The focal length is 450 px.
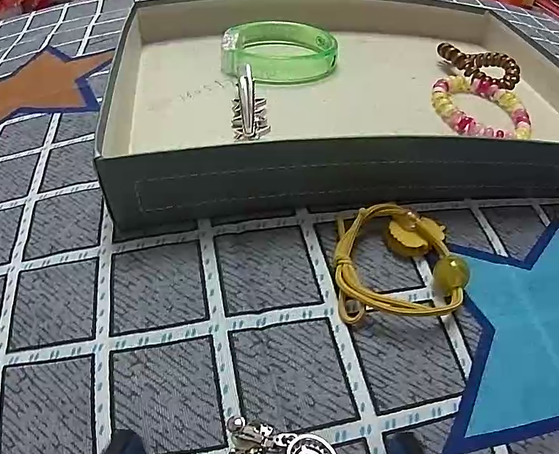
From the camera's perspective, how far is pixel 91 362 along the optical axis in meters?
0.131

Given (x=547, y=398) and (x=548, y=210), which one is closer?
(x=547, y=398)

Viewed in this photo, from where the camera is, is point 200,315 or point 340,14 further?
point 340,14

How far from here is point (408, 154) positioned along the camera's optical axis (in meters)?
0.168

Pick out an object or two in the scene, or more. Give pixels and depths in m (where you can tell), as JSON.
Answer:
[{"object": "blue star", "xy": [554, 349], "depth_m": 0.140}, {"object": "green tray", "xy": [378, 177], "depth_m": 0.175}, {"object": "silver hair clip", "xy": [248, 103], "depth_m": 0.219}, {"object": "brown coil tie", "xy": [477, 63]}, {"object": "yellow hair tie", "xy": [397, 265]}, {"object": "green bangle", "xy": [279, 48]}]

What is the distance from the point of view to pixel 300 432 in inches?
4.62

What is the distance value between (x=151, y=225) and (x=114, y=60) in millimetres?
98

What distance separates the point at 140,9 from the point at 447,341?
0.294 meters

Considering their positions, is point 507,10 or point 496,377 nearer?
point 496,377

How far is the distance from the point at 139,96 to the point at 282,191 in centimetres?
12.7

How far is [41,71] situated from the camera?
291 mm

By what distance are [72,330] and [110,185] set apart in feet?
0.173

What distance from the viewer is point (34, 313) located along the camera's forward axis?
0.143 metres

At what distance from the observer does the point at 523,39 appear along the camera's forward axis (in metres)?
0.301

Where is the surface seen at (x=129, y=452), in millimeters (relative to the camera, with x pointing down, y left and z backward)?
(54, 37, -96)

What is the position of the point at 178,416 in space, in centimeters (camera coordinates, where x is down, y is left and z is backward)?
(5.4, 2.9, -11.9)

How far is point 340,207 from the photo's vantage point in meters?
0.184

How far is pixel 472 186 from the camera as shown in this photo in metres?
0.188
